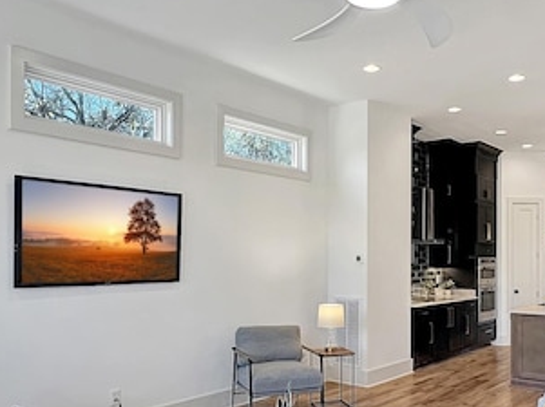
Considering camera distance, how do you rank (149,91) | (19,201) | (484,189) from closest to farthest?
1. (19,201)
2. (149,91)
3. (484,189)

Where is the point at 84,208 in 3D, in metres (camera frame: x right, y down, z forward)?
(-1.33, 0.05, 4.43)

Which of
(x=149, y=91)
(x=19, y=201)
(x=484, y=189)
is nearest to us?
(x=19, y=201)

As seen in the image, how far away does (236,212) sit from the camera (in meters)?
5.52

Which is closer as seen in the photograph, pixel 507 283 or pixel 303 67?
pixel 303 67

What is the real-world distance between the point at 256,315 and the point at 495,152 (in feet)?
17.3

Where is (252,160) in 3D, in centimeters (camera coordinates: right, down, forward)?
(-17, -41, 577)

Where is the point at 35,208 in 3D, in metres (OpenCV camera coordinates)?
(-1.57, 0.05, 4.16)

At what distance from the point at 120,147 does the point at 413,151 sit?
460 centimetres

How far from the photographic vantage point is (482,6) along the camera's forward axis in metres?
3.81

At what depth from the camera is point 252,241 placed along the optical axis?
5.64 m

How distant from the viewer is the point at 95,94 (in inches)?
184

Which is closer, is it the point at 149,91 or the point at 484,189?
the point at 149,91

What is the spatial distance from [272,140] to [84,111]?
2052mm

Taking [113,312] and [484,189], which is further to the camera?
[484,189]

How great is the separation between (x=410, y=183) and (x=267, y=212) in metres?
2.01

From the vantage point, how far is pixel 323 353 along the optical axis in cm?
510

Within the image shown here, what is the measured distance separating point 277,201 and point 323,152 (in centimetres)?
92

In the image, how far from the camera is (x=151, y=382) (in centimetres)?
472

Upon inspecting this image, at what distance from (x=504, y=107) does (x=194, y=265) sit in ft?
12.6

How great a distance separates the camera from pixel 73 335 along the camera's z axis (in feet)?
14.1

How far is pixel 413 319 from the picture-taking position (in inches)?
275

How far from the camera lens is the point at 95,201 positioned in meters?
4.49
